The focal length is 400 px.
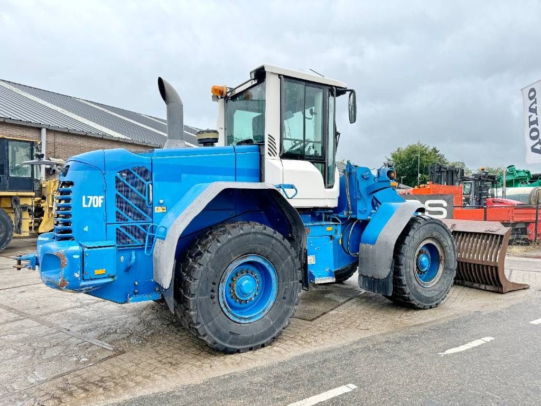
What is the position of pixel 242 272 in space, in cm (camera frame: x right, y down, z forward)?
(-28, 68, 397)

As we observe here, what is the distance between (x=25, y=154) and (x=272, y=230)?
10.7m

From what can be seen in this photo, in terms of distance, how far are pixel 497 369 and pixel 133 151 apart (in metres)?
3.92

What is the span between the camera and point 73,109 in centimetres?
2086

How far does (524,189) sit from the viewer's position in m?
23.5

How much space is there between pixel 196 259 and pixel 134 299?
722 mm

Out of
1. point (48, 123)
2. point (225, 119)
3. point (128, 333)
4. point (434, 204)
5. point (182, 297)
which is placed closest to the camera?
point (182, 297)

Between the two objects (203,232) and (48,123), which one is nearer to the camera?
(203,232)

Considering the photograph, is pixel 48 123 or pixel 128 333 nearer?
pixel 128 333

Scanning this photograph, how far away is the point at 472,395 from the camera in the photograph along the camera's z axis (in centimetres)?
305

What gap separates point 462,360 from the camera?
3691mm

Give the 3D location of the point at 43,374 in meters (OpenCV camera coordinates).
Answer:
(-1.96, 1.47, 3.48)

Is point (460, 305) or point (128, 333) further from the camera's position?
point (460, 305)

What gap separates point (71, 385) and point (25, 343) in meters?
1.35

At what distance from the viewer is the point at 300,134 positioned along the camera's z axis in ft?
15.7

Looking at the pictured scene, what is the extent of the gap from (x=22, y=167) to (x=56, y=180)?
1054mm

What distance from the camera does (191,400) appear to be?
3010 millimetres

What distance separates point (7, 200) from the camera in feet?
37.4

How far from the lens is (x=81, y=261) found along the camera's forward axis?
3.42 m

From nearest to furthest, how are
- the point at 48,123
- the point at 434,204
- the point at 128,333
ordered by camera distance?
the point at 128,333
the point at 434,204
the point at 48,123

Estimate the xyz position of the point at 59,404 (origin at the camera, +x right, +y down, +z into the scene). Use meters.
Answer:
(-1.55, 1.48, 2.96)

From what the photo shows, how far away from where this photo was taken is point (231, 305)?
392cm

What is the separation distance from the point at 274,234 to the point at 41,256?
84.4 inches
